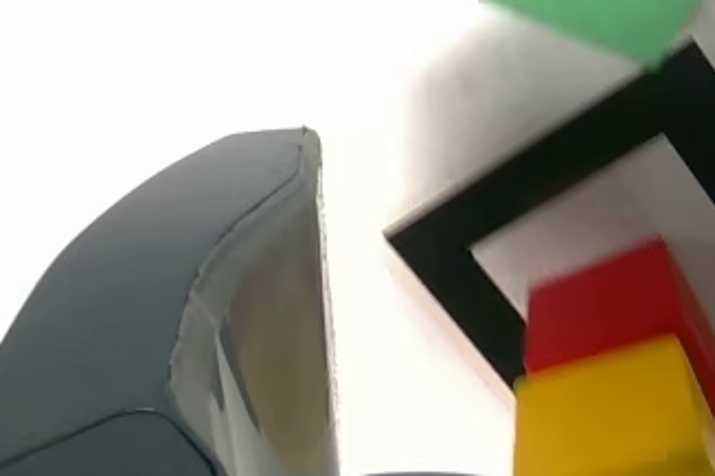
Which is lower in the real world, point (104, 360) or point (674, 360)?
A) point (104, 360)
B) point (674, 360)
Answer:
B)
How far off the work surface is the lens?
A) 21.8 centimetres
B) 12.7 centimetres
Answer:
A)
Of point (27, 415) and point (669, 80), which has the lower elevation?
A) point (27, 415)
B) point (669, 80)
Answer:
B)
